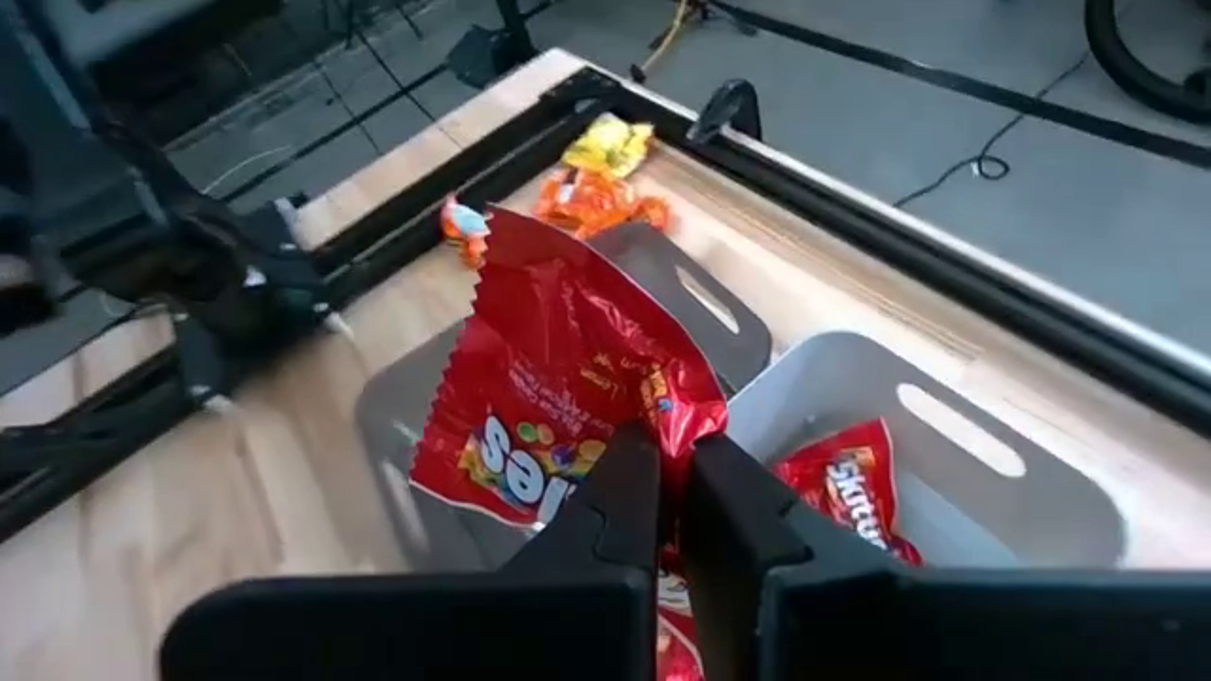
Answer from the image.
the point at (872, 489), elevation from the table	2cm
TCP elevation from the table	22cm
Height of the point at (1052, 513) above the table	5cm
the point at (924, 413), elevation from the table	5cm
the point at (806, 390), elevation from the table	5cm
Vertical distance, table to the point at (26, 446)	5cm
